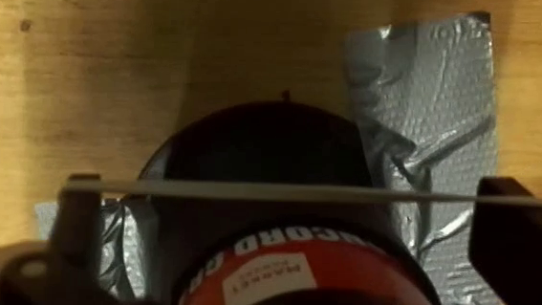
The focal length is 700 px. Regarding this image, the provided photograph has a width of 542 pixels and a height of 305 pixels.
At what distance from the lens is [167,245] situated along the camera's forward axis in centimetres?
21.9

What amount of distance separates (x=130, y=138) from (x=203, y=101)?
2.9 cm

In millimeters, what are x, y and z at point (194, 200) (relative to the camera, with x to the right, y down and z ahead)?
(-24, 15, 220)

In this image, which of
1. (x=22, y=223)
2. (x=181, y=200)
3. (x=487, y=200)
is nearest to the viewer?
(x=487, y=200)

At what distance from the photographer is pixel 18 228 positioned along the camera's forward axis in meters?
0.25

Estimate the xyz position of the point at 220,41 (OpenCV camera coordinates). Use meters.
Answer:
(-0.017, -0.038, 0.237)

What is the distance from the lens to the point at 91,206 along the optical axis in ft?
0.45

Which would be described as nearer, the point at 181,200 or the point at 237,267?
the point at 237,267

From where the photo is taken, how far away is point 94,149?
0.802 ft

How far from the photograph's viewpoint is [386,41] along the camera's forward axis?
0.24 m

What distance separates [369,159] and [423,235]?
0.04 meters

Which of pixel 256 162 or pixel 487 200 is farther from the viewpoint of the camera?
pixel 256 162

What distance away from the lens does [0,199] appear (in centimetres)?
24.6

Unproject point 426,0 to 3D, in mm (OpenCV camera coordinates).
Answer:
(51, -51, 242)

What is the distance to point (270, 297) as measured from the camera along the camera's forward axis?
0.16 m

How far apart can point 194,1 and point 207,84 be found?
29mm

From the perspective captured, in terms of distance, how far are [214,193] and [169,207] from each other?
0.02 m

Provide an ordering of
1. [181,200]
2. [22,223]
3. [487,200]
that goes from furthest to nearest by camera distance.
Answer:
[22,223], [181,200], [487,200]

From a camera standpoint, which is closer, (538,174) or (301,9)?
(301,9)

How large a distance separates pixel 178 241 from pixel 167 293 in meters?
0.02

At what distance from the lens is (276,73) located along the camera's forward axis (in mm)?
243

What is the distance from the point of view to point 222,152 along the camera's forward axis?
0.24 metres
